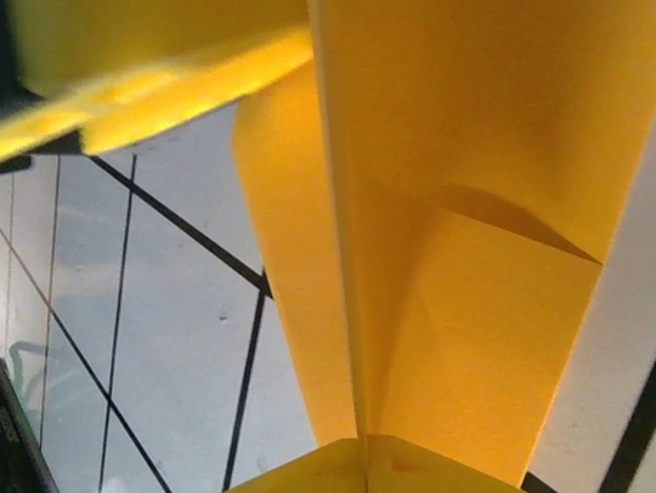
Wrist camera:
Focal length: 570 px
depth to point x=72, y=6: 55 mm
point x=249, y=165 depth (from camera): 150 mm
est. distance point x=202, y=211 to point x=496, y=75: 114 mm
